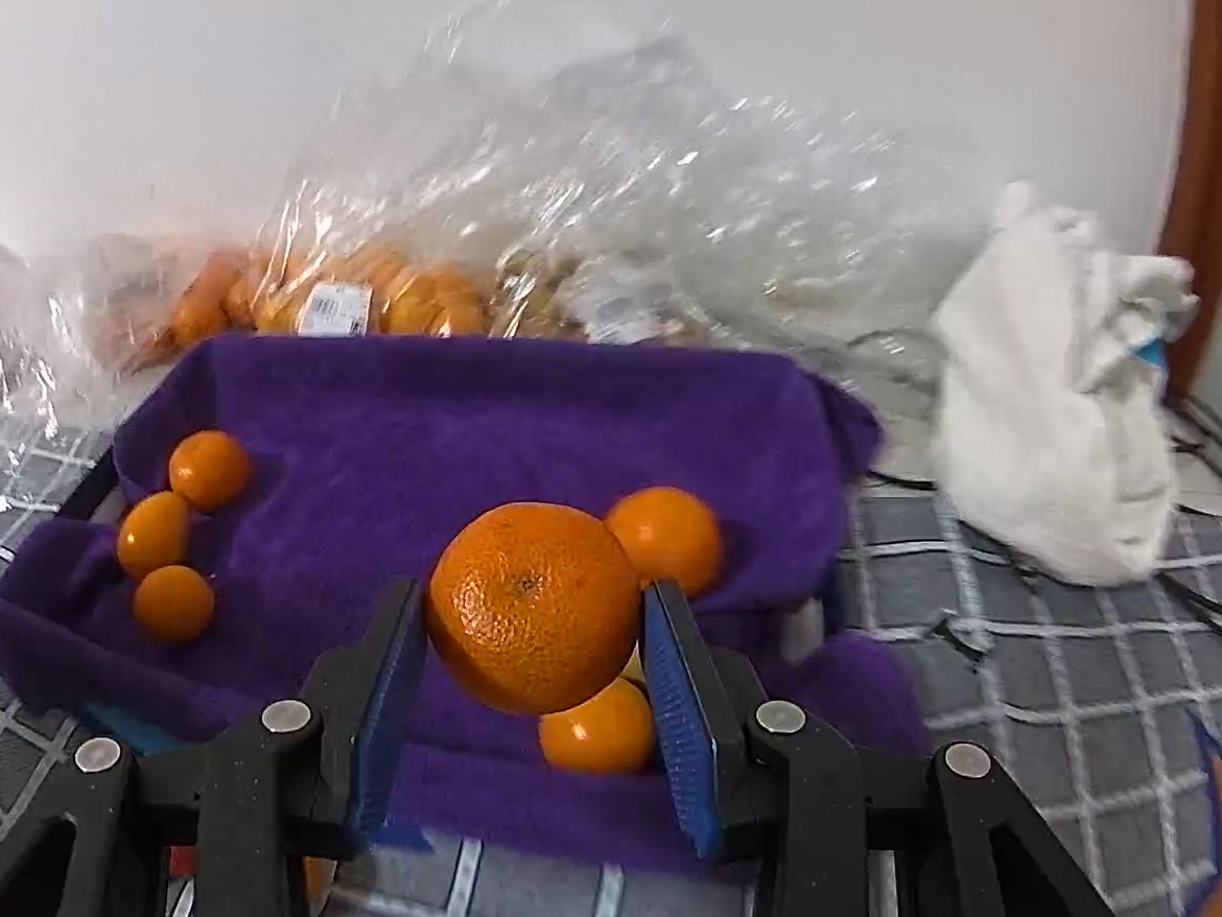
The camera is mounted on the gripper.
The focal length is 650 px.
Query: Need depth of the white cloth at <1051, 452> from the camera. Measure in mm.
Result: 187 mm.
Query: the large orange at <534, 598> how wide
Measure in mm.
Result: 37 mm.
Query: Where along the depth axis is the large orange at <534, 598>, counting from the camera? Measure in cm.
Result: 10.6 cm.
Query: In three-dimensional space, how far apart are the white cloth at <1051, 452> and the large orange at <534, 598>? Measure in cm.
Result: 21.5 cm.
